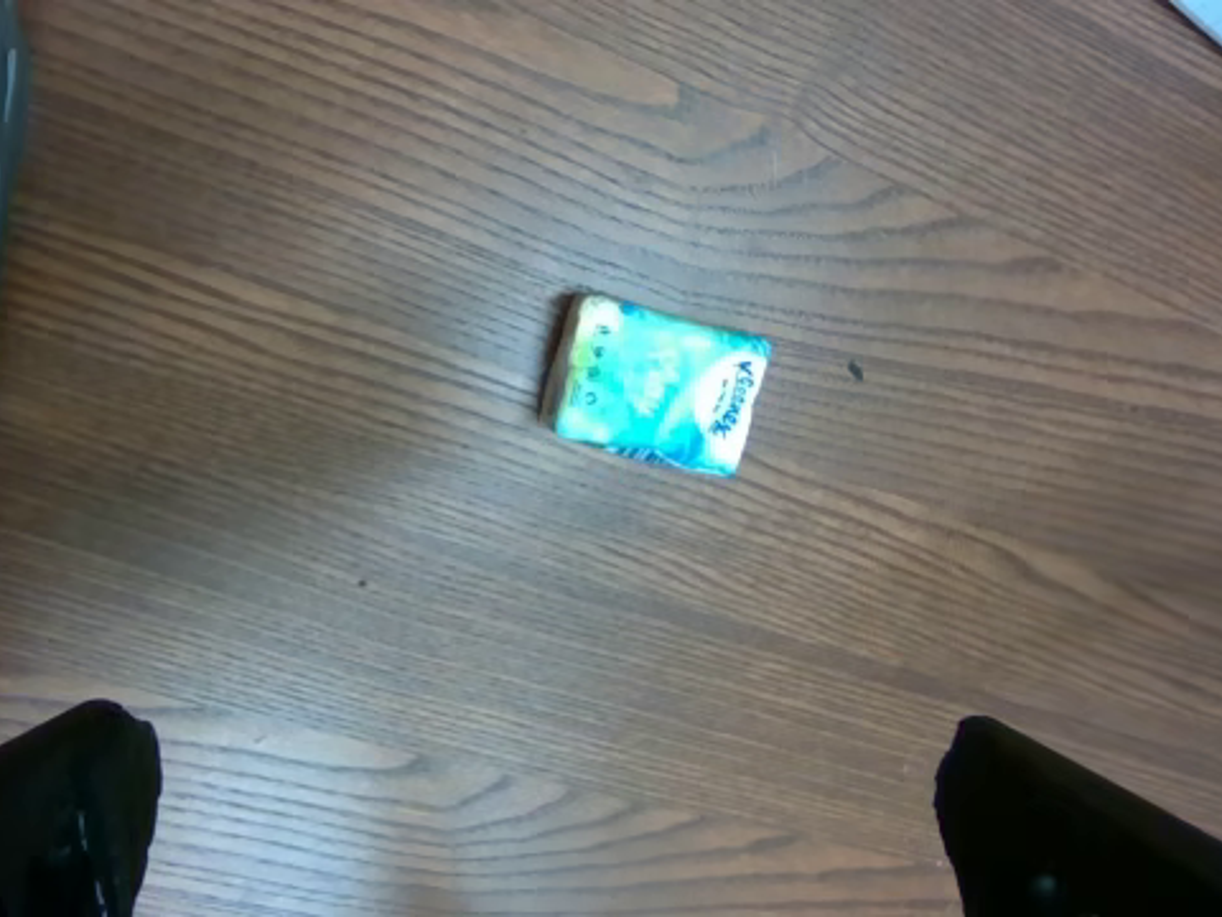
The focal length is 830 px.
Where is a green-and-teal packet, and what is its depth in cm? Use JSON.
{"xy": [653, 378], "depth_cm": 29.8}
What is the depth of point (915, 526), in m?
0.36
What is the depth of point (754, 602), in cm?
35.6
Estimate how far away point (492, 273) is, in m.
0.31
